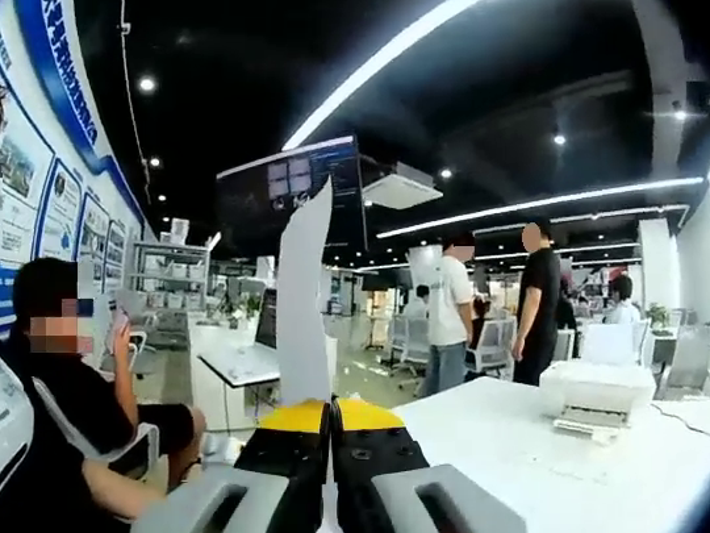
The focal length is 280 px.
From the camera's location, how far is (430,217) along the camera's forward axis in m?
5.061

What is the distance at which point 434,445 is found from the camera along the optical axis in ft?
1.855

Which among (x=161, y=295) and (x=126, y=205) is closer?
(x=126, y=205)

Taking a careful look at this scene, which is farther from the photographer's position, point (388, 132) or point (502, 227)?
point (502, 227)

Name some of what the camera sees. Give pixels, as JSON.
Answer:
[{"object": "white table", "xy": [539, 481]}, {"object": "thin dark cable", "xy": [693, 428]}, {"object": "white printer", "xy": [597, 390]}]

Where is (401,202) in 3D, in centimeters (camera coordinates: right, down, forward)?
(67.0, -91.3, 383.0)

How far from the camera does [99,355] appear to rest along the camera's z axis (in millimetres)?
1357

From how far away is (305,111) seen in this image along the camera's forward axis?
245.0 centimetres

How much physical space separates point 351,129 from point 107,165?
8.899 ft

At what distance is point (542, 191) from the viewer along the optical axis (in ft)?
11.385

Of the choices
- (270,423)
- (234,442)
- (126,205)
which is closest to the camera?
(270,423)

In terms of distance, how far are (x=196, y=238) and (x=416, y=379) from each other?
4692mm

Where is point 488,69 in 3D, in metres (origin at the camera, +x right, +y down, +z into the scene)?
(1.154, -1.637, 1.674)

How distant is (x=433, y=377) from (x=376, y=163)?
2.476m

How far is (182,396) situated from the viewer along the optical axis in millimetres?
2034

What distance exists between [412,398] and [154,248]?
4.764 m

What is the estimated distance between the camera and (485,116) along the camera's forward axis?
2.291 meters

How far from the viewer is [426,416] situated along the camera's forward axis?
75.6cm
